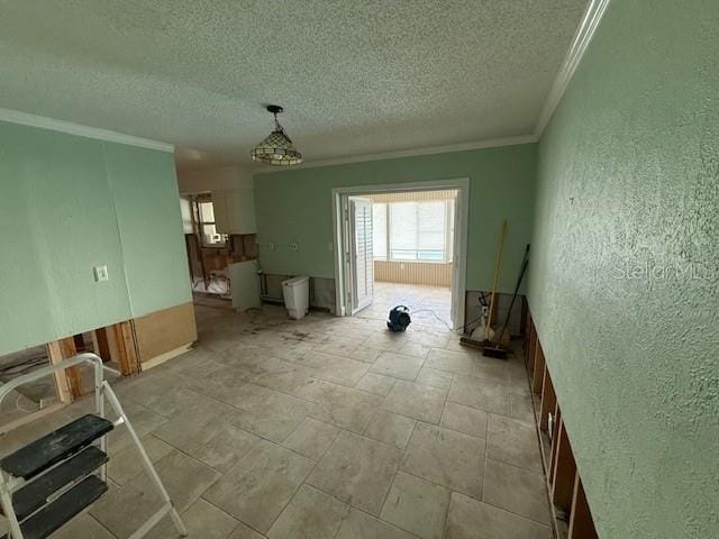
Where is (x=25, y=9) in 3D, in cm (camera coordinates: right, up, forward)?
(-140, 109, 119)

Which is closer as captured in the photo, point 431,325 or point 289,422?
point 289,422

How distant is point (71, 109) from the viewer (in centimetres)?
221

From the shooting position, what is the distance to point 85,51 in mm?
1495

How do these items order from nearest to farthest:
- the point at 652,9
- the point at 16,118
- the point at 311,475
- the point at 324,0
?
1. the point at 652,9
2. the point at 324,0
3. the point at 311,475
4. the point at 16,118

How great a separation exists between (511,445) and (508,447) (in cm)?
4

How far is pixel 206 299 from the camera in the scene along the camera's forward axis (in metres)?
6.01

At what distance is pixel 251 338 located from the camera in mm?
3922

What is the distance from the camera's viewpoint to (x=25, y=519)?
1169 mm

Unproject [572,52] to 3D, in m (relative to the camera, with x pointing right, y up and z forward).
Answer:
(1.14, 1.16, 1.52)

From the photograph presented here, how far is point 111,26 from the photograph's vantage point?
131cm

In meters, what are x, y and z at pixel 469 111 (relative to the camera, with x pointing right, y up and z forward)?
(0.94, 1.35, 2.44)

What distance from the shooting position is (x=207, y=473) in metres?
1.84

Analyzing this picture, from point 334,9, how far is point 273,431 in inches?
103

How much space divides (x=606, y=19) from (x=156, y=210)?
3861mm

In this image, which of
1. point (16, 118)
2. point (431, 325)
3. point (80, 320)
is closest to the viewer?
point (16, 118)

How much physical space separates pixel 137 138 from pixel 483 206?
12.9 feet

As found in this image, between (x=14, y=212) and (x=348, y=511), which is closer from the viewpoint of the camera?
(x=348, y=511)

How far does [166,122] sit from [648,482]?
141 inches

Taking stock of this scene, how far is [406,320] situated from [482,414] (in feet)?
6.02

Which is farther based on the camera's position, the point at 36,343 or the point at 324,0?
the point at 36,343

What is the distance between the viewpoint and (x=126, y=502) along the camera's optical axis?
1.67m

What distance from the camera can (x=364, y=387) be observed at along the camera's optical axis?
107 inches
